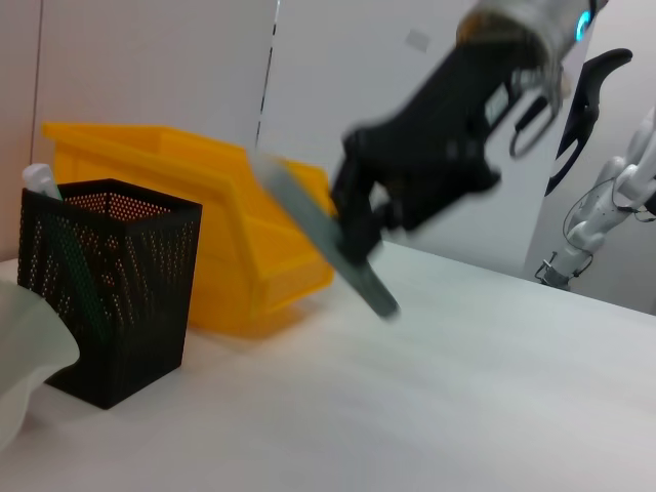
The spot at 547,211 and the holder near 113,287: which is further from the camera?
the spot at 547,211
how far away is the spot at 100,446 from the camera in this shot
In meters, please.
0.319 meters
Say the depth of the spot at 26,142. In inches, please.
20.6 inches
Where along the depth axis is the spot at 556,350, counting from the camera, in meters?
0.573 meters
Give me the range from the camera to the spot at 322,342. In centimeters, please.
49.0 centimeters
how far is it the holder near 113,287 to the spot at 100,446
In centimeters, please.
8.1 centimeters
